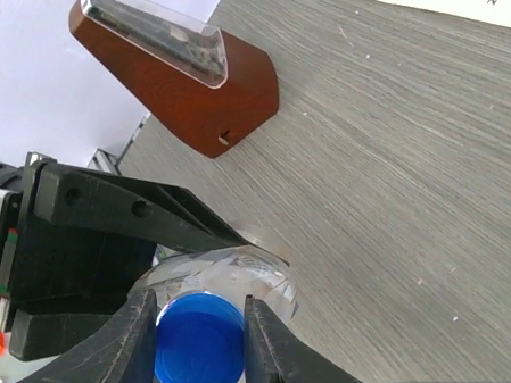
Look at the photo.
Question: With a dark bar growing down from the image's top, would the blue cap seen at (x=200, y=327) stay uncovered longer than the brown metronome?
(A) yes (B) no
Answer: (A) yes

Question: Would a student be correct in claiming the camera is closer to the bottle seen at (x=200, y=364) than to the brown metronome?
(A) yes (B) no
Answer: (A) yes

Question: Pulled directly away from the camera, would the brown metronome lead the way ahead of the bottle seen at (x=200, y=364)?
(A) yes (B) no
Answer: (A) yes

